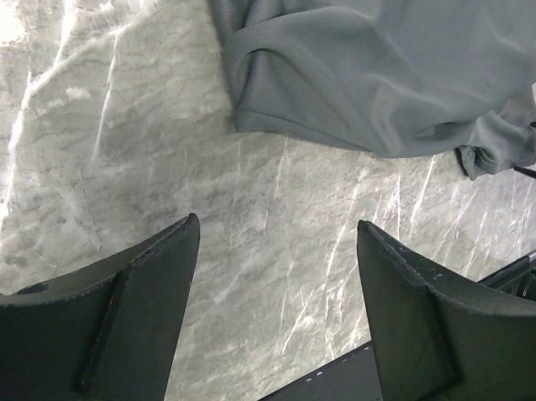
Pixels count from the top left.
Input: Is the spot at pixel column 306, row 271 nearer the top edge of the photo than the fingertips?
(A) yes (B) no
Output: (B) no
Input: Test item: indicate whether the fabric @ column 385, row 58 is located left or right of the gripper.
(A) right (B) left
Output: (A) right
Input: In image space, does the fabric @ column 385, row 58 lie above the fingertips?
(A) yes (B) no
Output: (A) yes
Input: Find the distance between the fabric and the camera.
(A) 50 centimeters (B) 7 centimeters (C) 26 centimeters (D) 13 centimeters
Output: (C) 26 centimeters
